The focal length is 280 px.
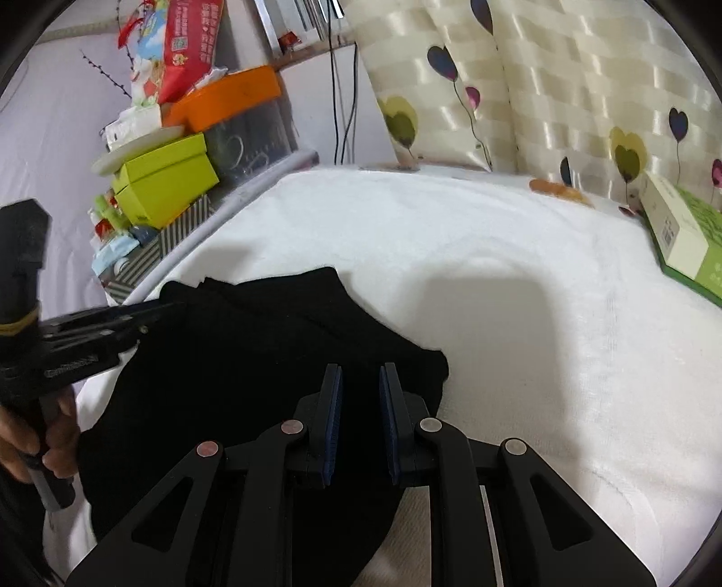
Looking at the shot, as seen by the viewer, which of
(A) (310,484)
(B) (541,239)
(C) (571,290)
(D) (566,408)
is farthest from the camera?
(B) (541,239)

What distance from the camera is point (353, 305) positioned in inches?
6.47

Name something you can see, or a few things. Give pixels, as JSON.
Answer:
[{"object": "black fabric pants", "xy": [253, 356]}]

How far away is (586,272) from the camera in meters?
0.144

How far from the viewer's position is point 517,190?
225 millimetres

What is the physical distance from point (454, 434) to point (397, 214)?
0.199 m

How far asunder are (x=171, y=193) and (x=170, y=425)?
384 millimetres

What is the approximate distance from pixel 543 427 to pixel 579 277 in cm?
10.9

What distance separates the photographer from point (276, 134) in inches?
18.89

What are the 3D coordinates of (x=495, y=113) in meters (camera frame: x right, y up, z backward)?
(0.174, 0.241, -0.261)

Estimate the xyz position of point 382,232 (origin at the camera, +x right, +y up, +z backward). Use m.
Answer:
(0.019, 0.057, -0.220)

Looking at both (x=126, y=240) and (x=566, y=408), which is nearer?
(x=566, y=408)

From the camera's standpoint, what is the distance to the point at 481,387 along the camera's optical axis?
0.394 feet

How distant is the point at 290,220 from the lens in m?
0.272

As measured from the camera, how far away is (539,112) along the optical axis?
0.197 m

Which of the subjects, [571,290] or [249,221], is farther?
[249,221]

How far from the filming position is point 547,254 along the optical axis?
0.537 ft

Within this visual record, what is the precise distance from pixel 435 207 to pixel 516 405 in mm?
179
